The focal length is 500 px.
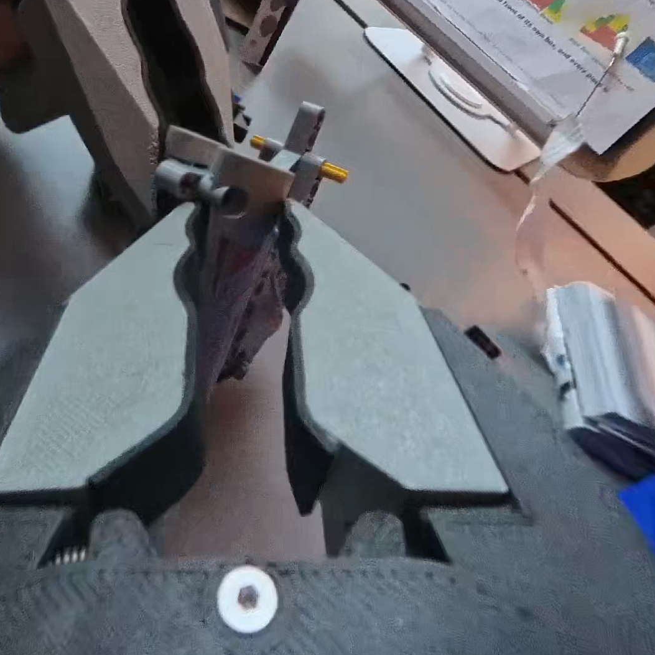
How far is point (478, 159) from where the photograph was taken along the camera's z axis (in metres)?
0.51

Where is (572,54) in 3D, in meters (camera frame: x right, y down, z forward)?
(0.207, -0.239, 0.439)

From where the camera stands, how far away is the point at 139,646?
0.05 meters

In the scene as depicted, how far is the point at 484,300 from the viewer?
14.75 inches

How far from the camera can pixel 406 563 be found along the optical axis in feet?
0.20

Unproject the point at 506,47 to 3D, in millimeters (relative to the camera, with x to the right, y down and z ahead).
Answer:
(155, -251, 440)

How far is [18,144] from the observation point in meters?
0.21

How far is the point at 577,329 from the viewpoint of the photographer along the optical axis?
0.38m

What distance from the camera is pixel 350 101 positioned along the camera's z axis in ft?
1.40

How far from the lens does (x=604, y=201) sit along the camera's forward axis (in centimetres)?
65.9

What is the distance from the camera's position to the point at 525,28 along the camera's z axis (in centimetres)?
43.7

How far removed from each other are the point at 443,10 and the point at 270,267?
1.343 feet

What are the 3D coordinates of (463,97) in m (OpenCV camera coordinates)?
(0.148, -0.263, 0.560)

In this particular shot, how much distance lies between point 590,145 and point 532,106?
0.06 m
